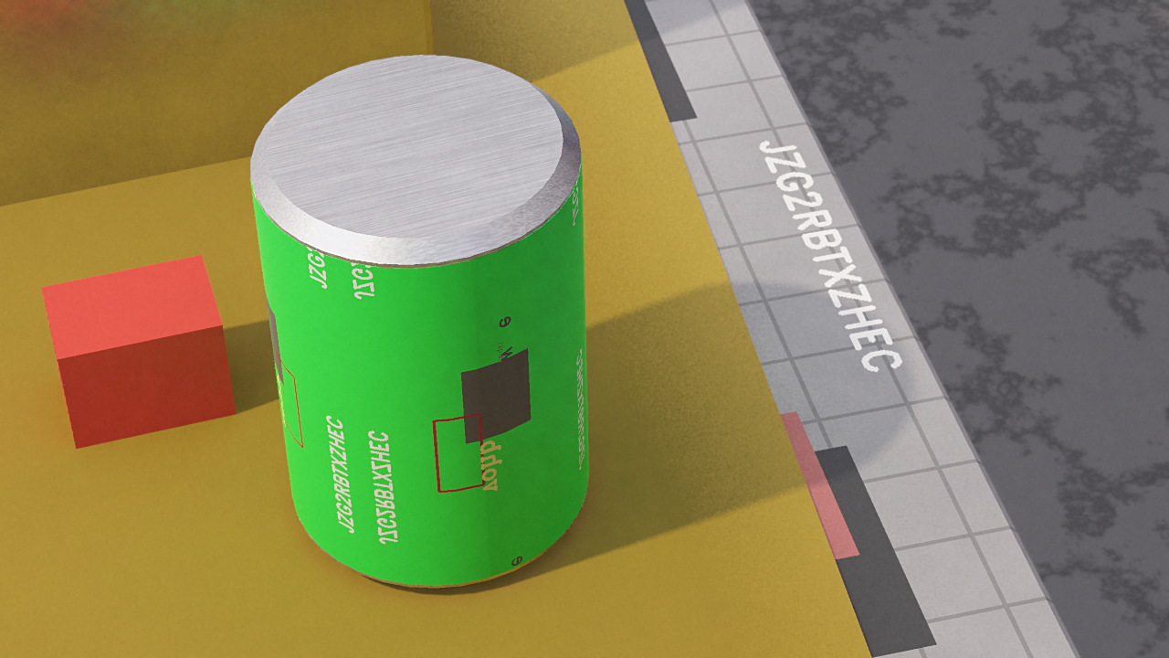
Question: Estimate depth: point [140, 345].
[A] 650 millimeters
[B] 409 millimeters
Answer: A

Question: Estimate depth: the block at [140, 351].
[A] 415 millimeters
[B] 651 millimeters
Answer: B

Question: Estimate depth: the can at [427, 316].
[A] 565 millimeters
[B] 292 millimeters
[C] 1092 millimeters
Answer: A

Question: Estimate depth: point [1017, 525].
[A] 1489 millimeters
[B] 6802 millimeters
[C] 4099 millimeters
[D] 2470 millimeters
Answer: A

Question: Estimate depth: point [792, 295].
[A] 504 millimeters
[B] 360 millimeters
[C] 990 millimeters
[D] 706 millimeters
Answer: D

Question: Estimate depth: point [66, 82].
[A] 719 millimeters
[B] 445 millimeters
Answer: A

